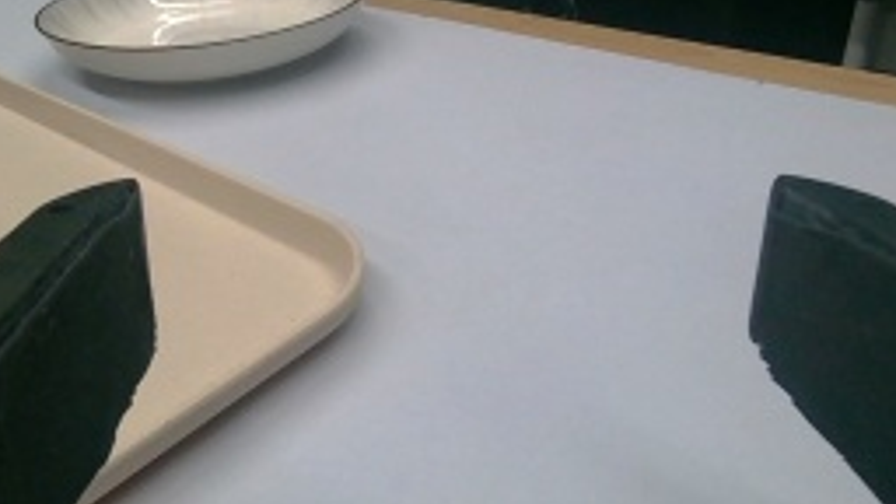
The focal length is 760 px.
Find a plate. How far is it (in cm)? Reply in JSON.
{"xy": [208, 12], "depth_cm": 48.1}
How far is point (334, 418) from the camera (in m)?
0.181
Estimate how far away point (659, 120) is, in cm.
32.3
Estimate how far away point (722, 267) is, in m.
0.228
